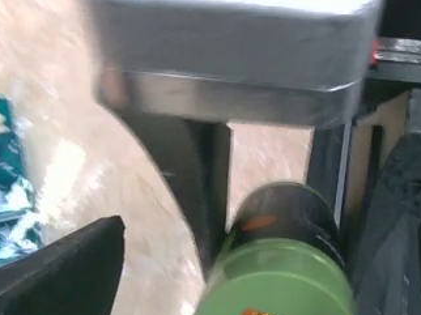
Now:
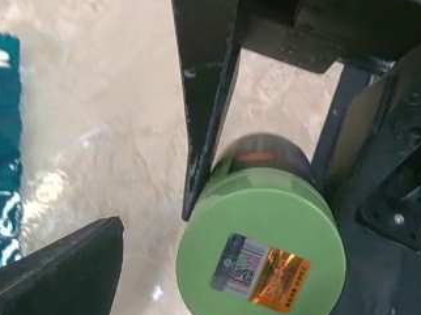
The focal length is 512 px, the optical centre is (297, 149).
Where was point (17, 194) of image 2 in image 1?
hidden
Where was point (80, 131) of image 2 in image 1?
[86, 174]
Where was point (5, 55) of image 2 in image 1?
out of view
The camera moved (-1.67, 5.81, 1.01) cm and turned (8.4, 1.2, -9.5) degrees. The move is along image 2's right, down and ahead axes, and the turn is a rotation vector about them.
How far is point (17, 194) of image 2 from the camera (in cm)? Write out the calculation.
Same point in image 1: hidden, so can't triangulate
Depth: about 29.5 cm
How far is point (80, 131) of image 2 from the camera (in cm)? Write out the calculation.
Same point in image 1: (86, 174)
Lens distortion: small
Corrected for the turn = (86, 174) rotated by (-8.4, -1.2, 9.5) degrees = (63, 213)
Disparity in y = 213 - 131 = 82 px
Pixels from centre = 213 - 149 = 64 px
Depth = (focal length * move down - pixels from centre * move ahead) / disparity = (512 * 5.81 - 64 * 1.01) / 82 = (2974.72 - 64.64) / 82 = 2910.08 / 82 = 35.5 cm
